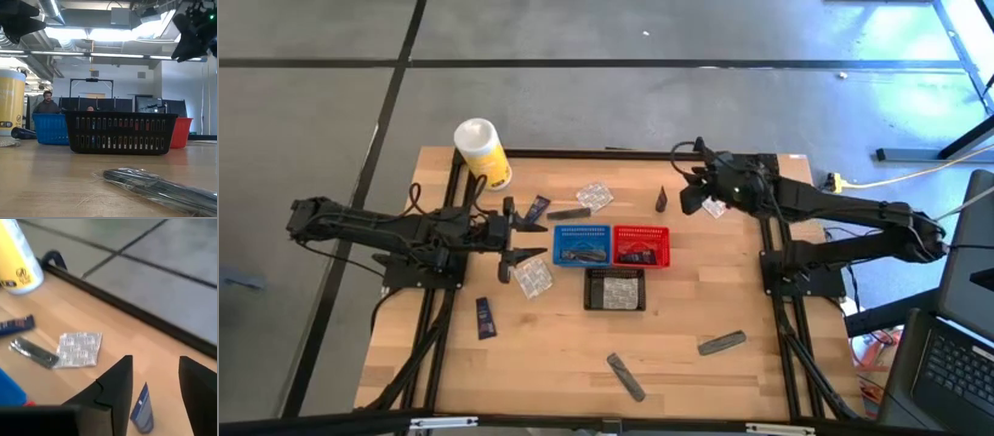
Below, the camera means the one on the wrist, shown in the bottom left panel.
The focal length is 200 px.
Prompt: For the fingertips to meet the small upright dark navy tube at (x=142, y=407), what sideways, vertical and forward/back shift is required?
Response: 6 mm left, 114 mm down, 95 mm forward

Prompt: So is the dark navy sachet at (x=6, y=326) left of the fingers, or right of them?
Response: left

Prompt: Sideways move to line up with the slim grey tube at (x=33, y=351), please.
Response: 224 mm left

Prompt: How much reach is still needed along the approach axis to get level with the slim grey tube at (x=33, y=351)?
Response: around 272 mm

Prompt: How much approach distance remains between the fingertips and the dark navy sachet at (x=6, y=326)?
Response: around 315 mm

